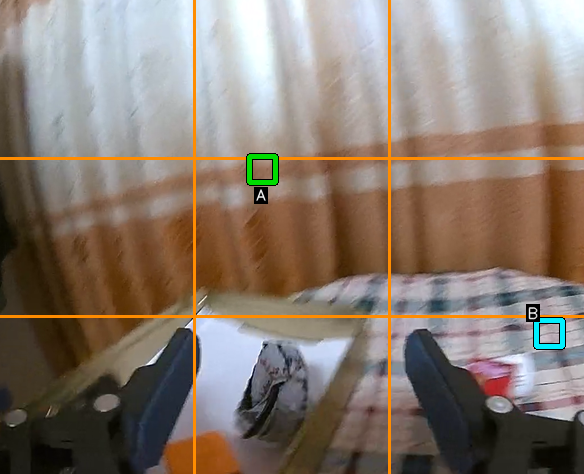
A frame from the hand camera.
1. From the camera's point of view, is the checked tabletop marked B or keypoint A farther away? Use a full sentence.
Between the checked tabletop marked B and keypoint A, the one that lies farther from the camera is keypoint A.
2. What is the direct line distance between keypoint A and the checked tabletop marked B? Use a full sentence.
From keypoint A to the checked tabletop marked B it is 49.7 cm.
